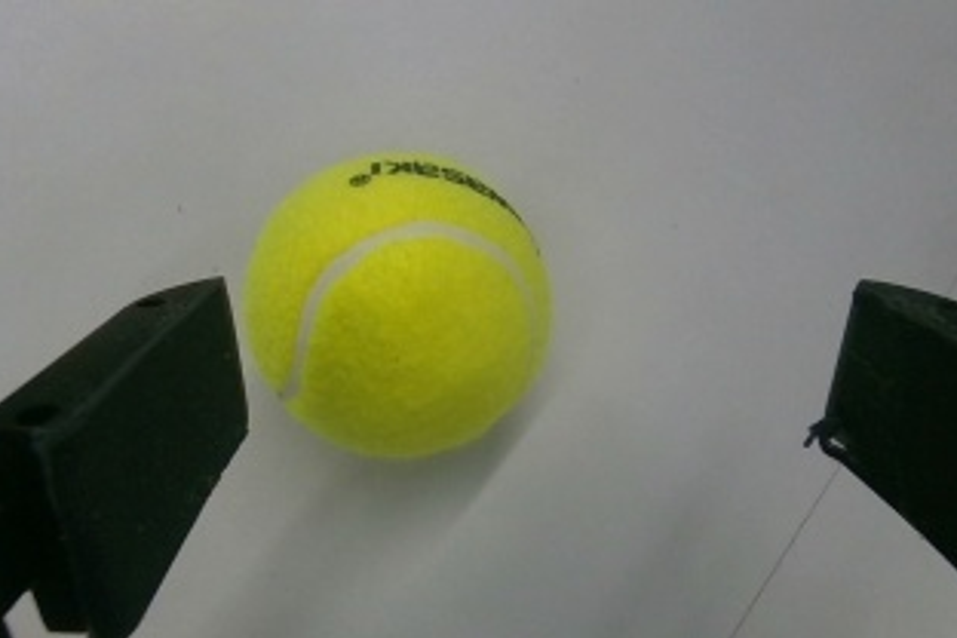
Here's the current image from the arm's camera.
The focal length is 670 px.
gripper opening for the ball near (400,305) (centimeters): 6
